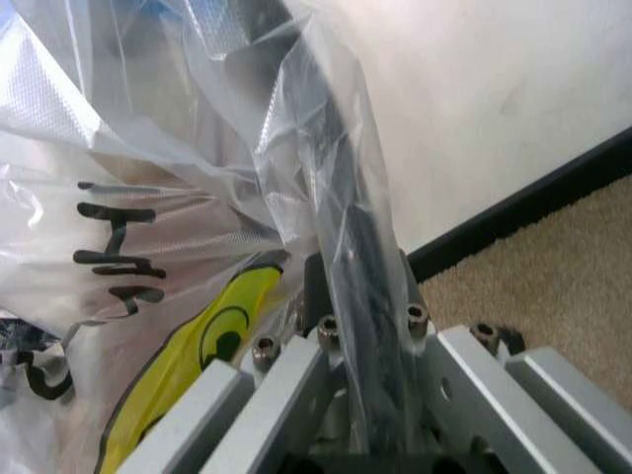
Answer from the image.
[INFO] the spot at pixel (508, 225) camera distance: 449 mm
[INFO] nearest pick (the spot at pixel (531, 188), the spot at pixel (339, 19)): the spot at pixel (339, 19)
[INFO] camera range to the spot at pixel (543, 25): 329 mm
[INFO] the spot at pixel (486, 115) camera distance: 378 mm
